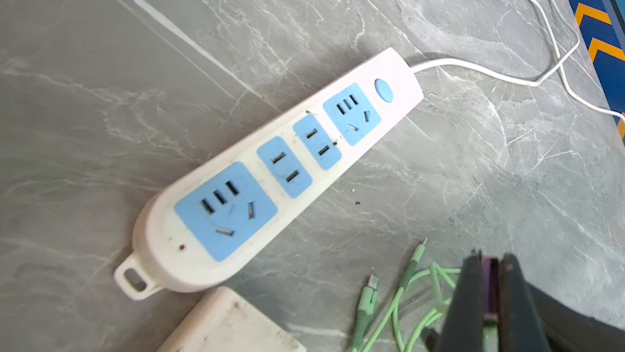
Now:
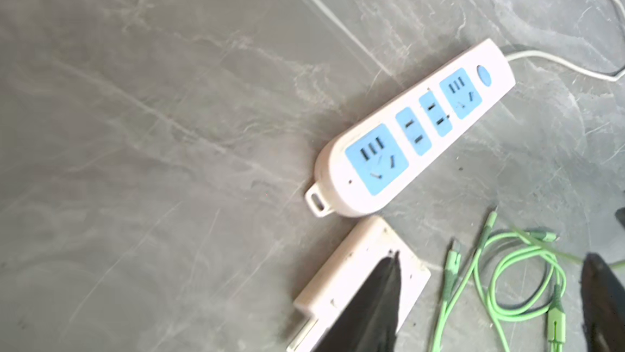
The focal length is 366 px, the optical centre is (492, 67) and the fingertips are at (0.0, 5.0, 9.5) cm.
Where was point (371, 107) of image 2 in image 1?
[228, 140]
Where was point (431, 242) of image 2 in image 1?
[317, 301]
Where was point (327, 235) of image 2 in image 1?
[153, 323]
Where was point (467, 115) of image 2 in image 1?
[361, 139]
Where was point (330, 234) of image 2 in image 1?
[158, 320]
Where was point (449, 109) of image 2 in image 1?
[337, 133]
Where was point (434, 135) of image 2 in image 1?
[315, 169]
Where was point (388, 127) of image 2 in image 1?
[247, 165]
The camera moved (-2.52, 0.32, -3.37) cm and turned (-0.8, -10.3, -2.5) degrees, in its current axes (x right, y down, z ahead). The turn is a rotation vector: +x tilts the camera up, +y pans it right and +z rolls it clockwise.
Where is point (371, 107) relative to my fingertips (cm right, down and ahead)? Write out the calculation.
Same point in image 1: (228, 140)
Lens distortion: small
With the camera's turn undone = (228, 140) rotated by (0.8, 10.3, 2.5) degrees = (315, 119)
Disparity in x = 315 − 371 = -56 px
Pixels from centre = 315 − 492 = -177 px
Depth = (focal length × move right − pixels from centre × move ahead) / disparity = (366 × (-2.52) − (-177) × (-3.37)) / (-56) = (-922.32 − 596.49) / (-56) = -1518.81 / (-56) = 27.1 cm
Right of the camera ≈ -9.0 cm
Down from the camera ≈ 2.8 cm
Offset = (right, down, depth) − fingertips = (-9.0, 2.8, 27.1) − (0.0, 5.0, 9.5) = (-9.0, -2.2, 17.6) cm
Between the fingers? no
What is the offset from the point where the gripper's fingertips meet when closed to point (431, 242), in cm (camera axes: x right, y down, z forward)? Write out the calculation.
Same point in image 1: (317, 301)
Lens distortion: small
With the camera's turn undone = (317, 301) rotated by (0.8, 10.3, 2.5) degrees = (384, 273)
Disparity in x = 384 − 431 = -47 px
Pixels from centre = 384 − 492 = -108 px
Depth = (focal length × move right − pixels from centre × move ahead) / disparity = (366 × (-2.52) − (-108) × (-3.37)) / (-47) = (-922.32 − 363.96) / (-47) = -1286.28 / (-47) = 27.4 cm
Right of the camera ≈ -4.6 cm
Down from the camera ≈ 12.3 cm
Offset = (right, down, depth) − fingertips = (-4.6, 12.3, 27.4) − (0.0, 5.0, 9.5) = (-4.6, 7.3, 17.9) cm
Between the fingers? no
